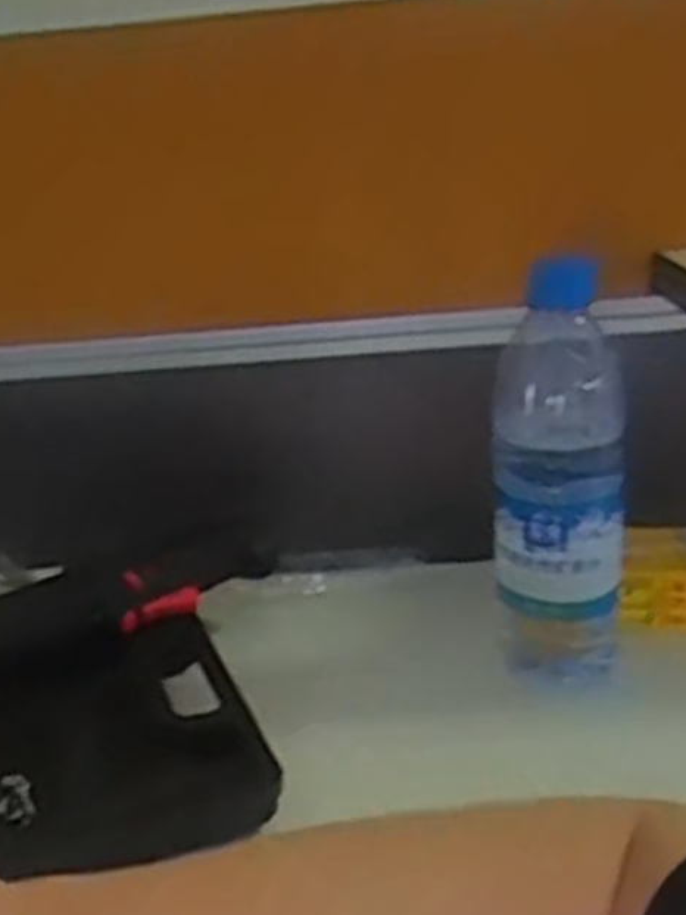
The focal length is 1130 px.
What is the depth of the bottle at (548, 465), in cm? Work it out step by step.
Opposite edges: (565, 252), (562, 678)
Physical size ≈ 21.5 cm
Size in pixels = √((565 − 562)² + (678 − 252)²) = 426 px
Depth = focal length × physical size / size in pixels = 1130 × 21.5 / 426 = 57.0 cm
